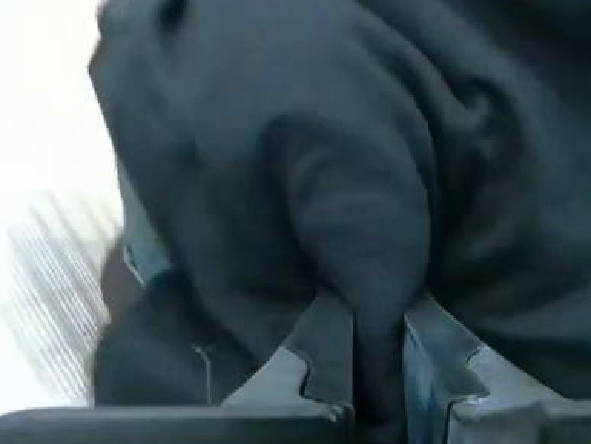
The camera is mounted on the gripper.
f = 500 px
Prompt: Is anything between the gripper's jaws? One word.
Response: Yes

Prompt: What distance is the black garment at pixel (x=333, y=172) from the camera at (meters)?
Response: Approximately 0.102m.

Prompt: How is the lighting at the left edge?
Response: The left edge is very bright and washed out.

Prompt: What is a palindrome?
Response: A palindrome is a word or phrase that reads the same forwards and backwards.

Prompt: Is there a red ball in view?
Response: No, there is no red ball in view.

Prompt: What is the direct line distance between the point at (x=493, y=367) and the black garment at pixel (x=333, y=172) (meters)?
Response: Approximately 0.050m.

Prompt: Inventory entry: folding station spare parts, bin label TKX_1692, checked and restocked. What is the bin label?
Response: TKX_1692

